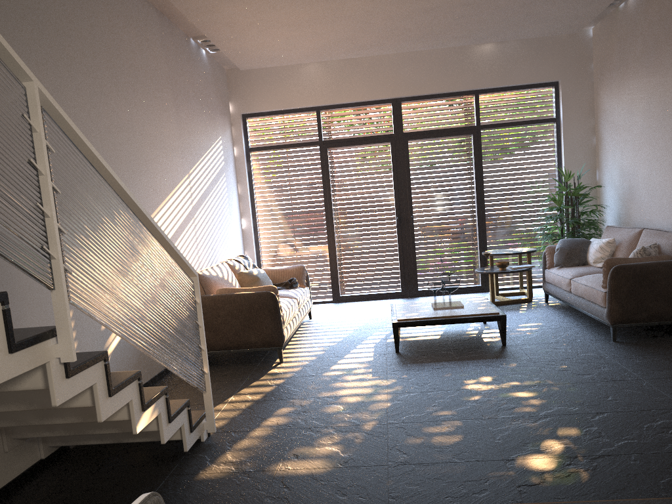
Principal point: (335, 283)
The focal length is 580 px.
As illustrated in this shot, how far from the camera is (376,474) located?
2984mm

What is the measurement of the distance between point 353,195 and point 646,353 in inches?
194

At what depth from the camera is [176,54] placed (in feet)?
20.8

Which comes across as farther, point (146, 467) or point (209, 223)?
point (209, 223)

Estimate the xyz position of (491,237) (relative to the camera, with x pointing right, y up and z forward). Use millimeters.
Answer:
(2293, 681, 8587)

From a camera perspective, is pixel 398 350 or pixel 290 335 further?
pixel 290 335

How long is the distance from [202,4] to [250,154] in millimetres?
3216

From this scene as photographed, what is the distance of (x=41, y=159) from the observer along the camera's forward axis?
2.03m

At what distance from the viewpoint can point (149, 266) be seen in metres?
2.88

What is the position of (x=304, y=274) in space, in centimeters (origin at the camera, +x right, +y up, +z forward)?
(-40, 12, 736)

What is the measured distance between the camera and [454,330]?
6.21 meters

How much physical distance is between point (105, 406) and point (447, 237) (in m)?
6.83

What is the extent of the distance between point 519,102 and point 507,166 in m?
0.91

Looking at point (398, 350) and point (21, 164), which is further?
point (398, 350)

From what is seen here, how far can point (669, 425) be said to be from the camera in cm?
328

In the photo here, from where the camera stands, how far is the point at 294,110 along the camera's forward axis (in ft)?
27.9

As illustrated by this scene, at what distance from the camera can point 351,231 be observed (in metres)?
8.74

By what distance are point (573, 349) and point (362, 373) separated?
185cm

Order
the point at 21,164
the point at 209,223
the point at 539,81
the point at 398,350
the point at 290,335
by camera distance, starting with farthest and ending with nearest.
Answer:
the point at 539,81, the point at 209,223, the point at 290,335, the point at 398,350, the point at 21,164

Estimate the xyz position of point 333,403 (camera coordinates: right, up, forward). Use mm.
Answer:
(-16, -857, 4150)

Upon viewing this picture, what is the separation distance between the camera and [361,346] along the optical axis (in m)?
5.85

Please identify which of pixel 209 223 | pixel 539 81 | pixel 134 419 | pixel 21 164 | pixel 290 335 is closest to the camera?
pixel 21 164

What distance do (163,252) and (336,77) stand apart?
19.7ft
